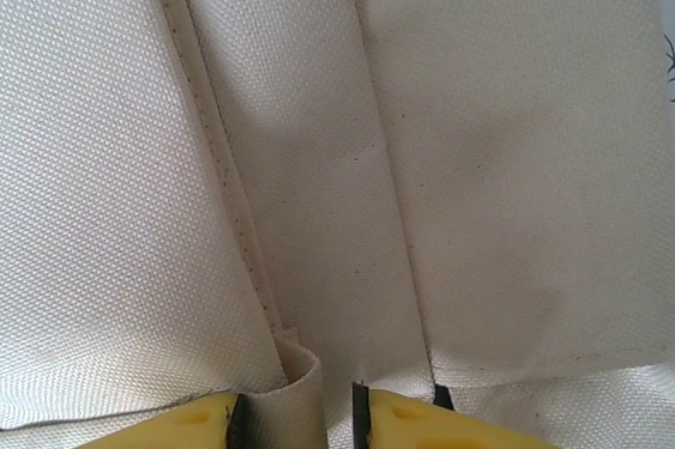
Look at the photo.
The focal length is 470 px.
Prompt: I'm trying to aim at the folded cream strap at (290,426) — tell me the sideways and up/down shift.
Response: Left: 0.2 centimeters, then down: 0.4 centimeters.

